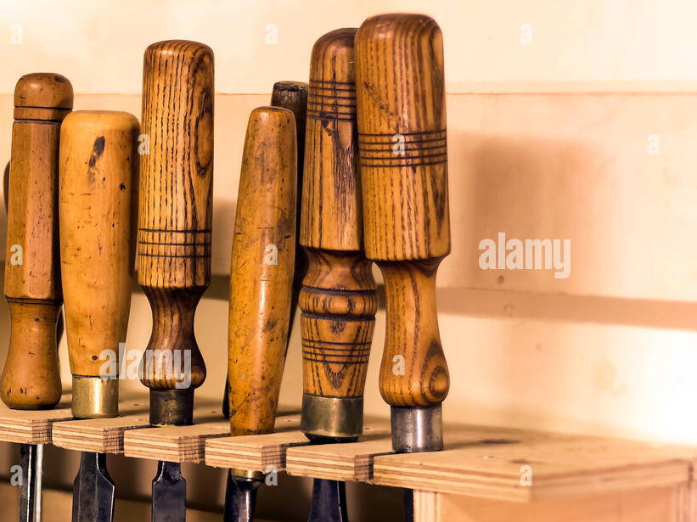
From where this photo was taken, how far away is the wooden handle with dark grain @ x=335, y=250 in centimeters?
The camera is 72.5 cm from the wooden handle with dark grain @ x=335, y=250.
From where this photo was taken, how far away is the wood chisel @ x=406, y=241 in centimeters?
The camera is 70.2 cm from the wood chisel @ x=406, y=241.
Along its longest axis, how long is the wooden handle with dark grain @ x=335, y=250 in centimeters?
Looks like 14.4 cm.
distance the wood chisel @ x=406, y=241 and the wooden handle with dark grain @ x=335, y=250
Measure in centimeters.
Looks like 3.2 cm.
